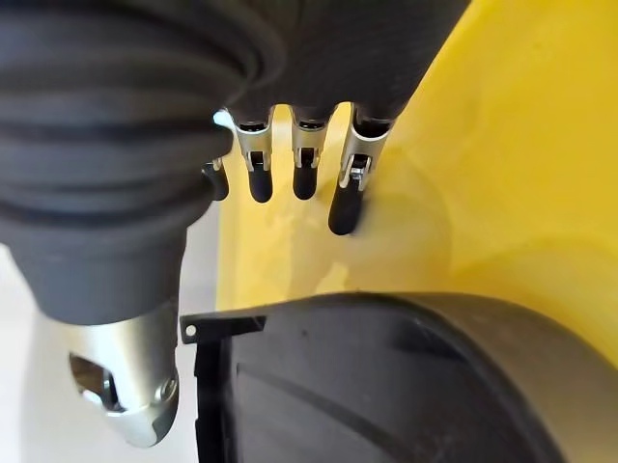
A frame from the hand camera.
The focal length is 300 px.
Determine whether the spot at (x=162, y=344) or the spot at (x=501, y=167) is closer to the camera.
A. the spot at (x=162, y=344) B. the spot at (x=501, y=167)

A

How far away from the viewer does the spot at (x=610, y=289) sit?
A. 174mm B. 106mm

B

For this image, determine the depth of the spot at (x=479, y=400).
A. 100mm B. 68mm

A

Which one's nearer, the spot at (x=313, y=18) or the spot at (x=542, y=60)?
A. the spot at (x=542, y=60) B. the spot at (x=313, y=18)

B

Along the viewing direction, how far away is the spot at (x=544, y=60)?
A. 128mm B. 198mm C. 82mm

A

